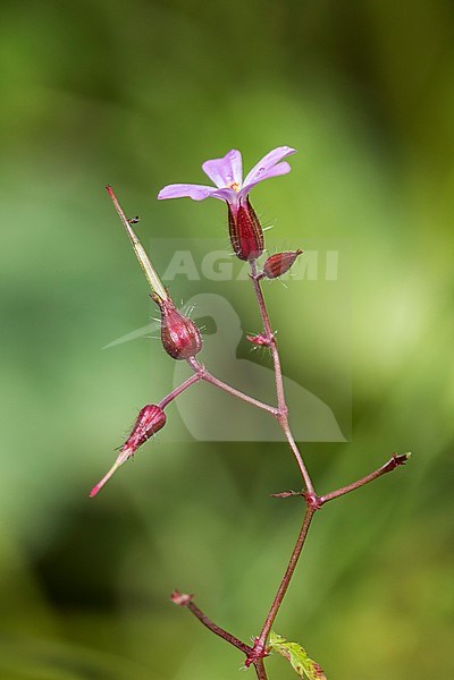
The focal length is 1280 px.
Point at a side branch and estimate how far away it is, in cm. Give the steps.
Pixel: (286, 577)
Endpoints: (260, 648), (312, 506)
Size in pixels = √((312 - 260)² + (648 - 506)²) = 151 px
Real size ≈ 1.9 cm
Depth = focal length × real size / size in pixels = 1280 × 1.9 / 151 = 16.1 cm
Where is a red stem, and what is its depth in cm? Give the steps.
Pixel: (278, 376)
Endpoints: (251, 261), (308, 492)
Size in pixels = √((308 - 251)² + (492 - 261)²) = 238 px
Real size ≈ 3.2 cm
Depth = focal length × real size / size in pixels = 1280 × 3.2 / 238 = 17.2 cm
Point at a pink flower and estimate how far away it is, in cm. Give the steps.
Pixel: (232, 178)
Endpoints: (158, 197), (294, 152)
Size in pixels = √((294 - 158)² + (197 - 152)²) = 143 px
Real size ≈ 1.9 cm
Depth = focal length × real size / size in pixels = 1280 × 1.9 / 143 = 17.0 cm
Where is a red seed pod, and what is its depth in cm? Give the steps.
Pixel: (135, 439)
Endpoints: (91, 498), (160, 407)
Size in pixels = √((160 - 91)² + (498 - 407)²) = 114 px
Real size ≈ 1.4 cm
Depth = focal length × real size / size in pixels = 1280 × 1.4 / 114 = 15.7 cm
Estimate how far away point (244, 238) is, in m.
0.174
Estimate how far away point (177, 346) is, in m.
0.168
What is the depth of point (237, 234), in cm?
17.4
